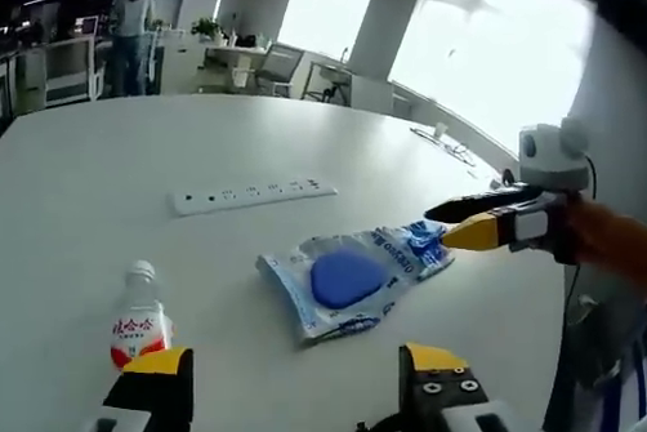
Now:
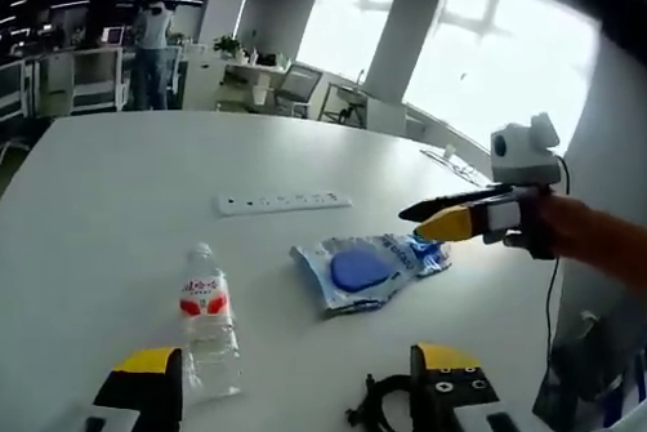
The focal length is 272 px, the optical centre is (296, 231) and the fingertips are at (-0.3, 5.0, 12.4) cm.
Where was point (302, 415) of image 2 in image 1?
out of view
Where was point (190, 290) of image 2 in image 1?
[120, 331]
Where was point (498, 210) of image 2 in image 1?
[526, 219]
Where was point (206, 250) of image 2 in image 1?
[147, 271]
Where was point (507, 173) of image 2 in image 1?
[535, 175]
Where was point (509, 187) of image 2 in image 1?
[537, 193]
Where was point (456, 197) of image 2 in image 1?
[481, 199]
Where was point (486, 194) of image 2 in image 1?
[510, 197]
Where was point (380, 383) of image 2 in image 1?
[373, 430]
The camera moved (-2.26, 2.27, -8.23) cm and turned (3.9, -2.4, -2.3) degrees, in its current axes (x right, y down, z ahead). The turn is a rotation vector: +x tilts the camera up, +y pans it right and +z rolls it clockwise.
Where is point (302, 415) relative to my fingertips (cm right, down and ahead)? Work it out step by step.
Match in image 1: out of view, so can't triangulate
Estimated depth ≈ 21.9 cm
Right of the camera ≈ 0.6 cm
Down from the camera ≈ 17.8 cm
Offset = (right, down, depth) - fingertips = (0.6, 17.8, 21.9) - (-0.3, 5.0, 12.4) = (0.9, 12.8, 9.5) cm
Between the fingers? no
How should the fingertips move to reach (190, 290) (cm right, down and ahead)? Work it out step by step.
Match in image 1: (120, 331)
Lens distortion: too large to triangulate
Estimated depth ≈ 24.1 cm
Right of the camera ≈ -10.2 cm
Down from the camera ≈ 5.7 cm
Offset = (right, down, depth) - fingertips = (-10.2, 5.7, 24.1) - (-0.3, 5.0, 12.4) = (-9.9, 0.7, 11.7) cm
Between the fingers? no
